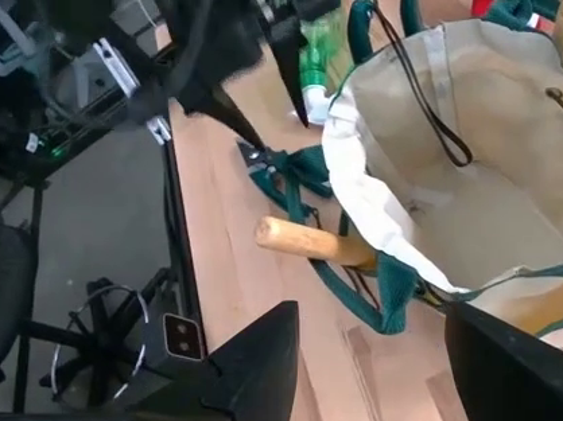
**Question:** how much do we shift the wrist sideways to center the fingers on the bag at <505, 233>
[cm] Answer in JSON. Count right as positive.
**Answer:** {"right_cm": 12.2}

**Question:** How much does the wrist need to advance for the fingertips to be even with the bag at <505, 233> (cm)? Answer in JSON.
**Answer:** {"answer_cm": 23.1}

